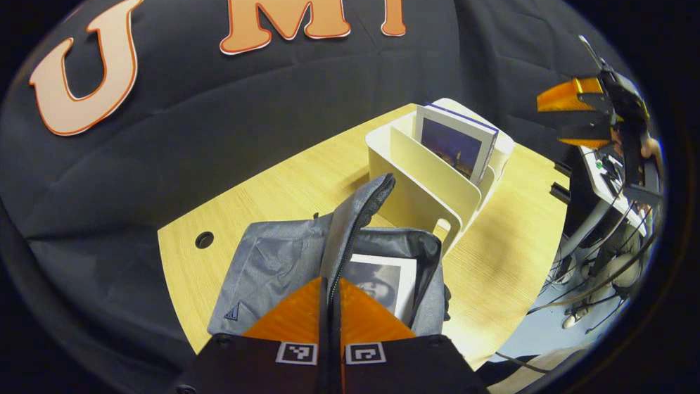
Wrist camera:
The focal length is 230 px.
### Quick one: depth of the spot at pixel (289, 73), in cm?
49.6cm

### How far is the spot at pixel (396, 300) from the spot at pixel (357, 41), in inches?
31.7in

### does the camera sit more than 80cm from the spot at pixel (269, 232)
no

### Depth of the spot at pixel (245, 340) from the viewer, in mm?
63mm

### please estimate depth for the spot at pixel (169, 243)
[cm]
47.2cm

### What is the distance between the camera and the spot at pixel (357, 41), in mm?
567mm

